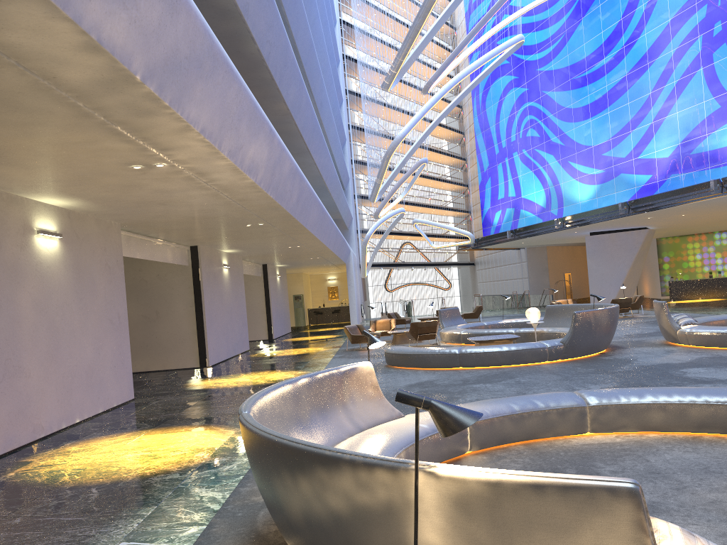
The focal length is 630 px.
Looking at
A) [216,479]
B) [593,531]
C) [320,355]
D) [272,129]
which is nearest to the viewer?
[593,531]

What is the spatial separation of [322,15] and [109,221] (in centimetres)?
1953

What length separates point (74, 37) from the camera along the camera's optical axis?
4.03 meters

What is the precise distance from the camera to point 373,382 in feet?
20.5

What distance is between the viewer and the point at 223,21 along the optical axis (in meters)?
11.2

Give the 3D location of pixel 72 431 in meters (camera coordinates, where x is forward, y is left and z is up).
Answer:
(9.35, 4.32, -2.04)

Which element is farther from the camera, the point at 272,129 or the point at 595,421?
the point at 272,129

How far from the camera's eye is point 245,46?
487 inches

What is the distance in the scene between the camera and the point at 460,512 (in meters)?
2.30

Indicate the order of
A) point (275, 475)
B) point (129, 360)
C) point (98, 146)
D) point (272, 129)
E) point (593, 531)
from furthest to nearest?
1. point (129, 360)
2. point (272, 129)
3. point (98, 146)
4. point (275, 475)
5. point (593, 531)

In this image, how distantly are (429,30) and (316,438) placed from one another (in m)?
19.5

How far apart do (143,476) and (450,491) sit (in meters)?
4.97

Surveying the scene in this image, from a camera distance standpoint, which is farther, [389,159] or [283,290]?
[283,290]

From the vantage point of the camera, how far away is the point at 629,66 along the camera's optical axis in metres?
28.2

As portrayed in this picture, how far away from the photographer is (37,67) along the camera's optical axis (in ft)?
14.6

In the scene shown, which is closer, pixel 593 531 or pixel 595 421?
pixel 593 531

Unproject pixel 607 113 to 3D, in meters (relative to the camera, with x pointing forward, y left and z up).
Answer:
(29.87, -11.58, 8.55)

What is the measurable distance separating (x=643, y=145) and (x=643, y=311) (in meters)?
7.31

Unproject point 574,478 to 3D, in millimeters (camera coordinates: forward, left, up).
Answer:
(2096, -704, -615)

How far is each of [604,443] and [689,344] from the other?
8399 millimetres

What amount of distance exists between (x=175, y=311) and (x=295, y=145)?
685cm

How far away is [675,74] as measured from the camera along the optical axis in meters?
25.7

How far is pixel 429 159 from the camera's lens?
59.7 meters
